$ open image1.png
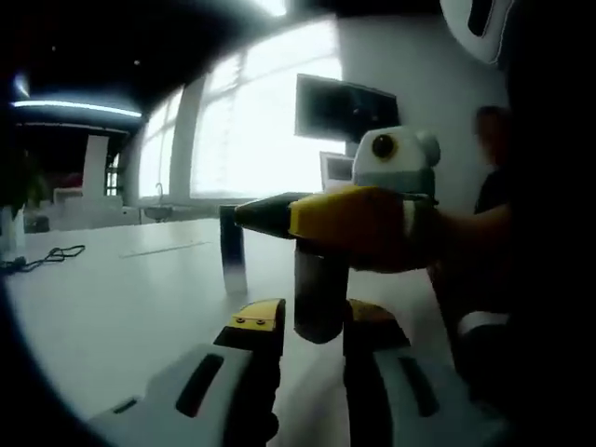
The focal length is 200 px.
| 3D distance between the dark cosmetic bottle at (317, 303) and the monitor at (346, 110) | 1038 mm |
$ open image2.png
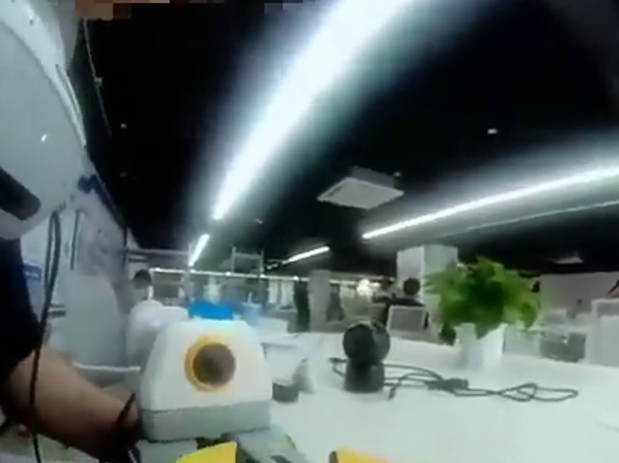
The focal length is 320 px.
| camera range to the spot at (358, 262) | 5448 mm |
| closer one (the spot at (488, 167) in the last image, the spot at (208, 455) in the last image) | the spot at (208, 455) in the last image |
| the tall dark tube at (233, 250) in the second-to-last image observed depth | 250 mm |
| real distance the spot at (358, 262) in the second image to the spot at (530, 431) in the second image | 5182 mm |
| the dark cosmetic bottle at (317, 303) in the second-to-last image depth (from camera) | 91 mm |
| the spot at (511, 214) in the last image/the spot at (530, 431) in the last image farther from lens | the spot at (511, 214) in the last image |
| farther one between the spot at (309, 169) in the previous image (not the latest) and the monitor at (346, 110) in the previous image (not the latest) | the spot at (309, 169) in the previous image (not the latest) |
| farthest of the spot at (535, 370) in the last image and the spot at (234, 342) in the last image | the spot at (535, 370) in the last image |
